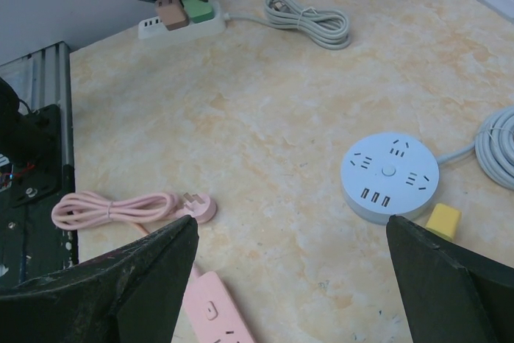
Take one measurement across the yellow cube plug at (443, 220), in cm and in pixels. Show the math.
Real size ≈ 2.6 cm
Endpoints: (430, 214), (456, 227)
Apparent size = √((456 − 430)² + (227 − 214)²) = 29 px
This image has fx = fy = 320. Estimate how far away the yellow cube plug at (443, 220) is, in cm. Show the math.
Depth = focal length × real size / apparent size = 320 × 2.6 / 29 = 28.7 cm
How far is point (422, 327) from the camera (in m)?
0.110
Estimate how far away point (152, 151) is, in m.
0.471
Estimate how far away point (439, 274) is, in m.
0.096
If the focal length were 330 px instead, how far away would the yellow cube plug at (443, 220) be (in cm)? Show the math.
Depth = focal length × real size / apparent size = 330 × 2.6 / 29 = 29.6 cm
